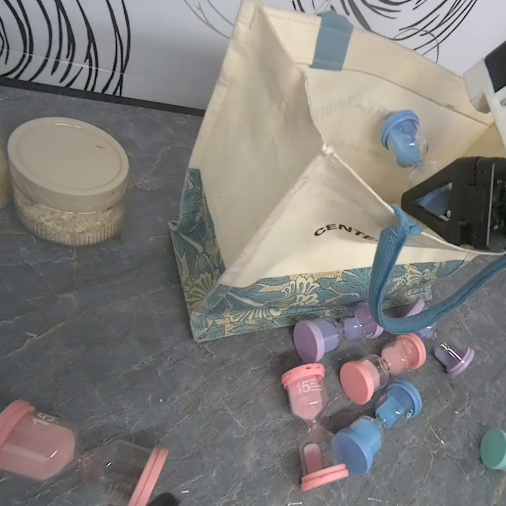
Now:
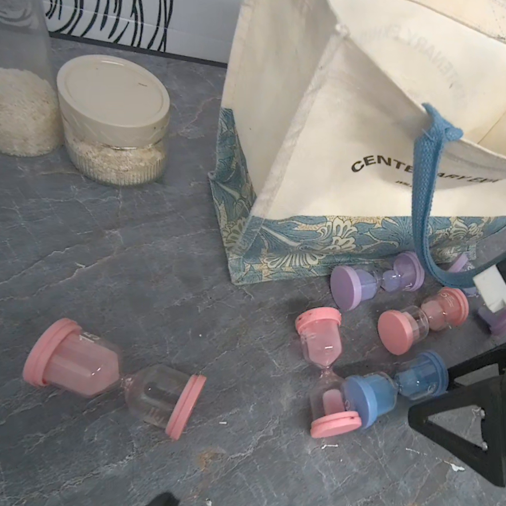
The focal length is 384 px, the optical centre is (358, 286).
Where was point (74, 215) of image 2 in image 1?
[24, 280]
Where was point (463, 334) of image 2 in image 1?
[422, 376]
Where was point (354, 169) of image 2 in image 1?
[316, 234]
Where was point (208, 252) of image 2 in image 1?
[168, 310]
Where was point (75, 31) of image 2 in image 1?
[23, 76]
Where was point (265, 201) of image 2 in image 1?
[234, 273]
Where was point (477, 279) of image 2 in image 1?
moved
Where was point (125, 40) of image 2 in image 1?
[78, 84]
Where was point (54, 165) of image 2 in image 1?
[2, 226]
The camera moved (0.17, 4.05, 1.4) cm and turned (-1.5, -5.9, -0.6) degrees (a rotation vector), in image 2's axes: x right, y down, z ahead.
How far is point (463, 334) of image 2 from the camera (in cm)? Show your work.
In image 1: (422, 376)
Lens distortion: small, but non-square pixels can throw off triangulation
Depth ~ 46.7 cm
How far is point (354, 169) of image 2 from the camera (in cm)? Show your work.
In image 1: (316, 234)
Lens distortion: small, but non-square pixels can throw off triangulation
Depth ~ 31.1 cm
